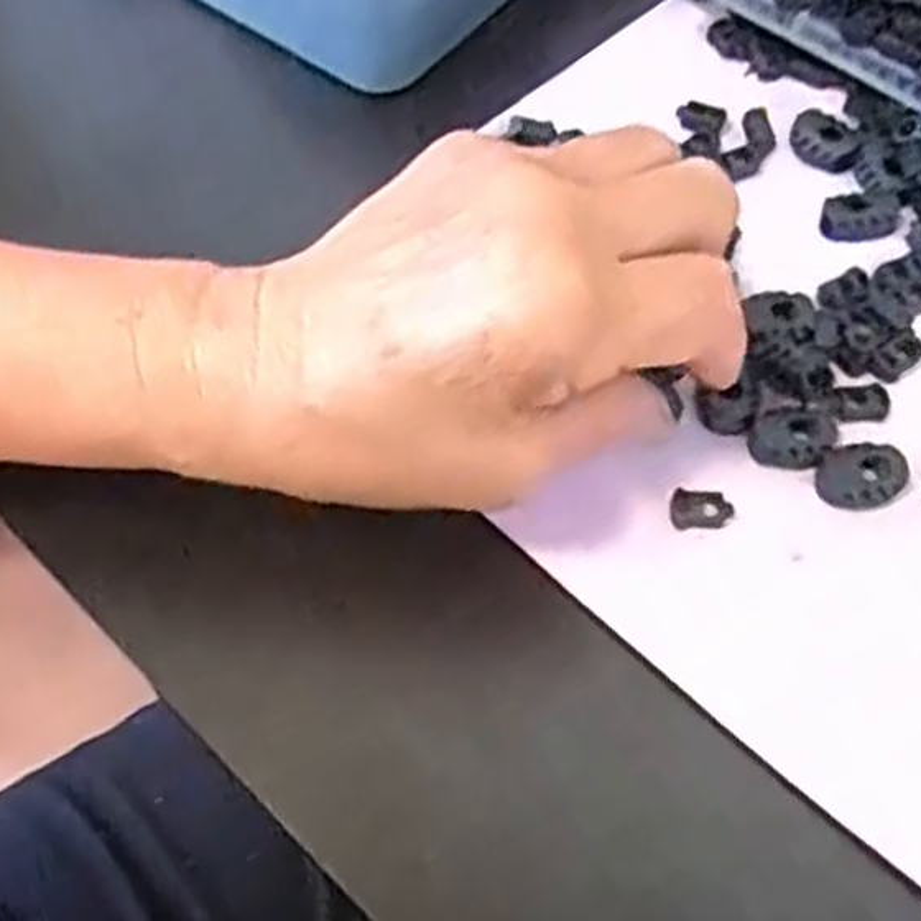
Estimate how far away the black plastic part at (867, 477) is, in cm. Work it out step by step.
Endpoints: (813, 477), (909, 477)
Real span ≈ 2.5 cm
Span in pixels = 909 - 813 = 96 px
Focal length ≈ 1170 px
Depth = focal length * real span / span in pixels = 1170 * 2.5 / 96 = 30.5 cm
